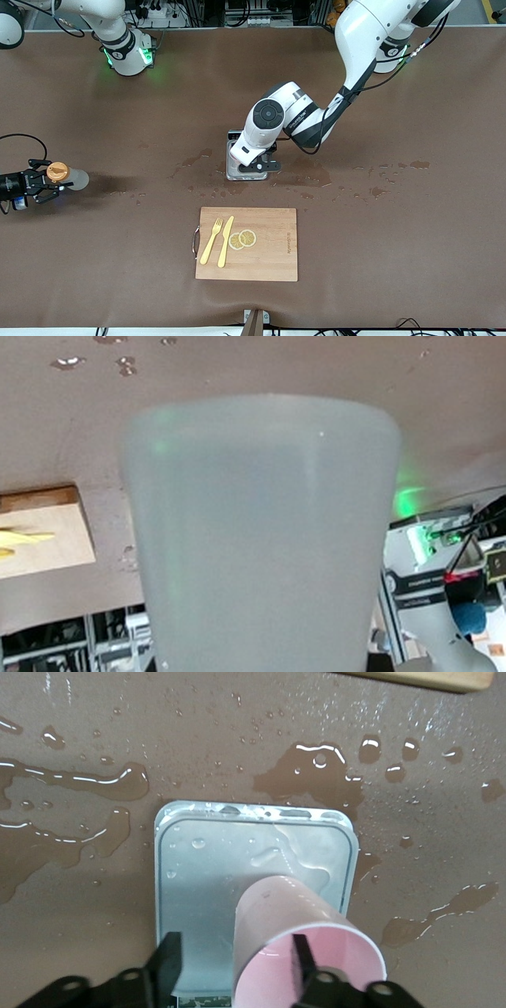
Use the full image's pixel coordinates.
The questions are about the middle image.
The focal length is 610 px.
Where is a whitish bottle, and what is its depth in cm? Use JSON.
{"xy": [260, 550], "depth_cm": 12.7}
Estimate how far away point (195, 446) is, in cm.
12.7
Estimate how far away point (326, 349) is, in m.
0.379
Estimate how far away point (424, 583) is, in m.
1.298
